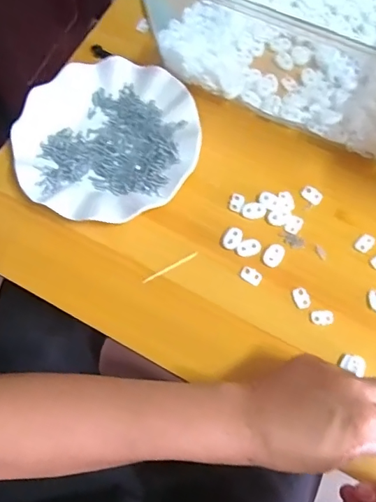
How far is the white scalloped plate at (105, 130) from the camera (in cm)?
47.2
